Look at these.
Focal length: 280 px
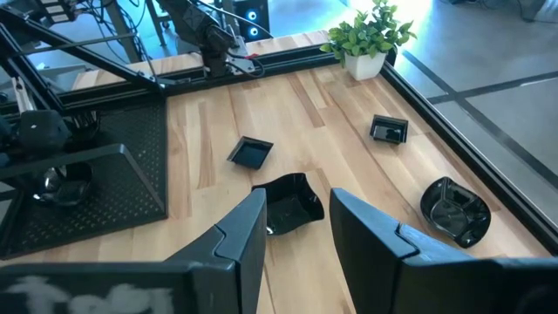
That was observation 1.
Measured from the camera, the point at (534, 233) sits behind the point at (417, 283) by 32.4 cm.
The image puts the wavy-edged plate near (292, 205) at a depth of 42.8 cm.
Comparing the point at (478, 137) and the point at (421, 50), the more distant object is the point at (421, 50).
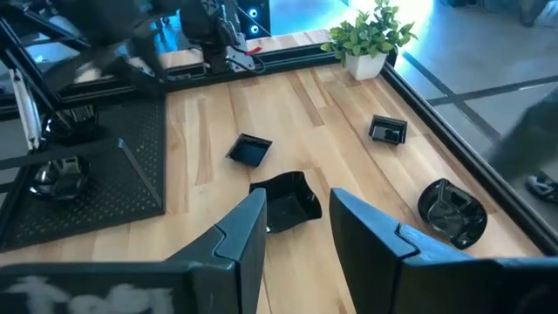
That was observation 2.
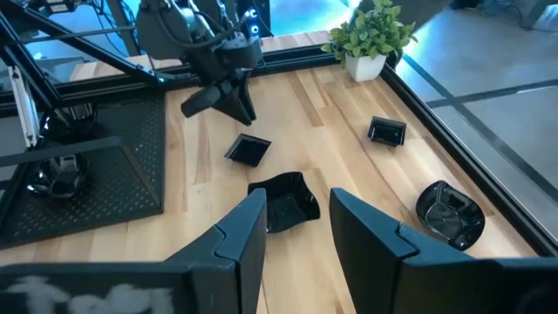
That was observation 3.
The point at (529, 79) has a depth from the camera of 205.5 cm.
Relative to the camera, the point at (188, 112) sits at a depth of 39.5 cm.
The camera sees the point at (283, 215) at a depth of 41.6 cm.
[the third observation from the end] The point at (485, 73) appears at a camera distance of 205.7 cm.
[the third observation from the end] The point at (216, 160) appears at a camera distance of 50.5 cm.
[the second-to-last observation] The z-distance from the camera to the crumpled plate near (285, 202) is 43.1 cm.
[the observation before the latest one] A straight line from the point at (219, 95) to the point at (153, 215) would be 30.4 cm long.
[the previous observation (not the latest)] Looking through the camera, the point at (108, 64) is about 30.7 cm away.
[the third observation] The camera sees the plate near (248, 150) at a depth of 49.6 cm.
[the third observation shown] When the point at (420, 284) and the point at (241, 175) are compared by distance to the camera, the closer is the point at (420, 284).
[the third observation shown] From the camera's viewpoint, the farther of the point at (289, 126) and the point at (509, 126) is the point at (509, 126).
